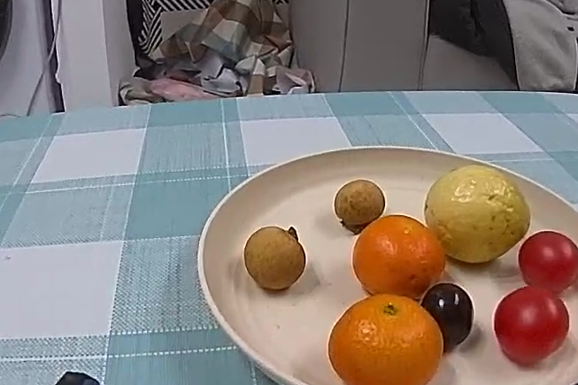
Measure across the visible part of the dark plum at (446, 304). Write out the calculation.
True size ~ 3.1 cm
Edges: (436, 284), (465, 340)
Apparent size = sqrt((465 - 436)**2 + (340 - 284)**2) = 63 px
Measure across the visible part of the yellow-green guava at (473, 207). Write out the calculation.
True size ~ 5.7 cm
Edges: (450, 171), (504, 255)
Apparent size = sqrt((504 - 450)**2 + (255 - 171)**2) = 100 px
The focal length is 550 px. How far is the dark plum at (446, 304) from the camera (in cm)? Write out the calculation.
Depth = focal length * true size / apparent size = 550 * 3.1 / 63 = 27.1 cm
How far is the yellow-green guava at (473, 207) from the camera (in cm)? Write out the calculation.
Depth = focal length * true size / apparent size = 550 * 5.7 / 100 = 31.4 cm
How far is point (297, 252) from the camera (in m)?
0.286
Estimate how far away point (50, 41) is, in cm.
123.8
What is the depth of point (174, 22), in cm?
210.4
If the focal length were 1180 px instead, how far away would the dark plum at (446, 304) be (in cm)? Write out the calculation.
Depth = focal length * true size / apparent size = 1180 * 3.1 / 63 = 58.1 cm
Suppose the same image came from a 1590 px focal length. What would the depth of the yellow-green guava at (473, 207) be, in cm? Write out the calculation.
Depth = focal length * true size / apparent size = 1590 * 5.7 / 100 = 90.6 cm
